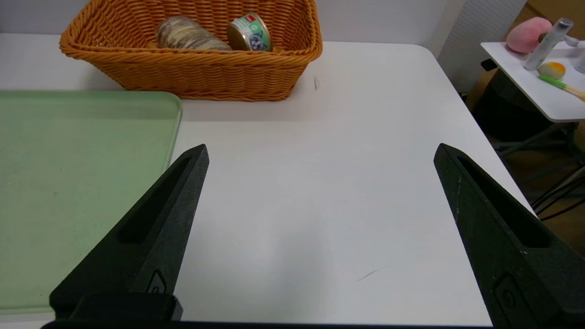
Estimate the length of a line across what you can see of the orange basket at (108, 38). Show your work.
True size ≈ 28.3 cm
Edges: (61, 50), (321, 50)
Size in pixels = 321 - 61 = 260 px
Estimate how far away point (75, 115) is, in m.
0.37
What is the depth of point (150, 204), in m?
0.09
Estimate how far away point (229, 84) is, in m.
0.38
